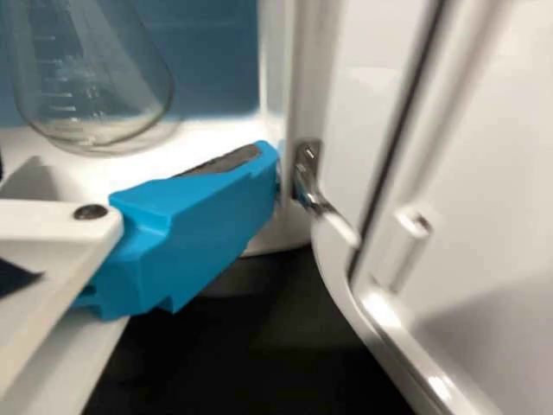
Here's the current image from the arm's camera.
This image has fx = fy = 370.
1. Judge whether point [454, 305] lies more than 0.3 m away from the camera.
no
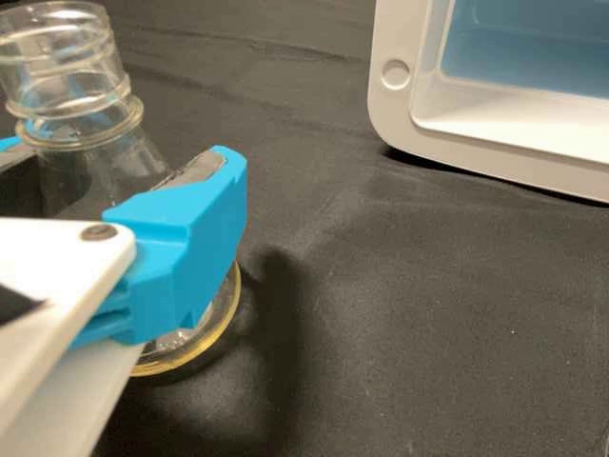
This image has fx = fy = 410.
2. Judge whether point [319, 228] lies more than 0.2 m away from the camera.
yes
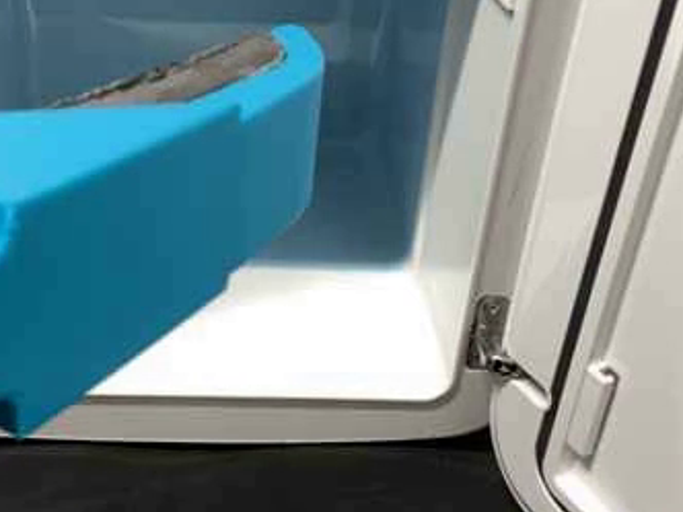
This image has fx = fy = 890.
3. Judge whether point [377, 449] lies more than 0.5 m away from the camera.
no
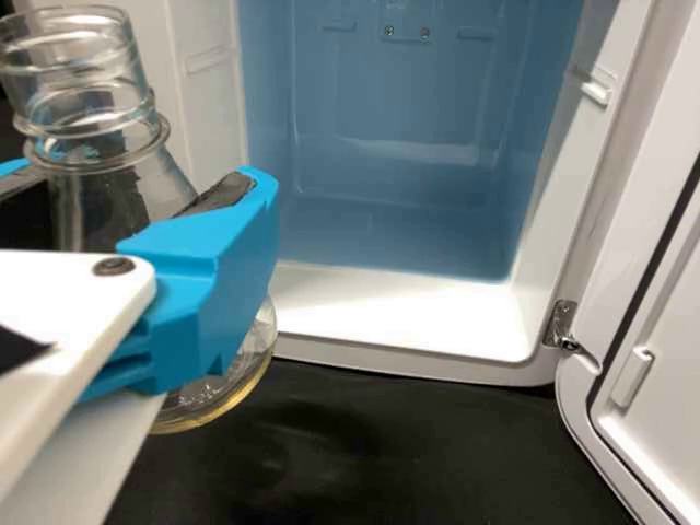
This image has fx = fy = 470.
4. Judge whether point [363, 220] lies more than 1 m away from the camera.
no
